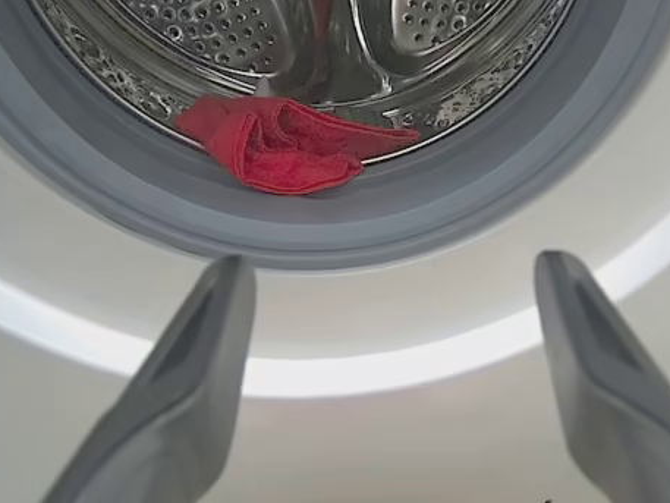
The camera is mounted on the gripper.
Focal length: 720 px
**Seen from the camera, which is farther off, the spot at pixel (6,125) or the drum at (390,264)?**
The drum at (390,264).

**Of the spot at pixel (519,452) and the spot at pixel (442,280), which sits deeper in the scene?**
The spot at pixel (519,452).

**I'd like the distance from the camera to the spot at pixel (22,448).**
About 42.2 cm.

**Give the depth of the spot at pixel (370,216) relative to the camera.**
About 36.3 cm.

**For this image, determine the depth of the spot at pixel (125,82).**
About 40.8 cm.

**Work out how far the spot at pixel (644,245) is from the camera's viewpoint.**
About 36.6 cm.

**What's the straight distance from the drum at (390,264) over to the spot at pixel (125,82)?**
About 18.2 cm.

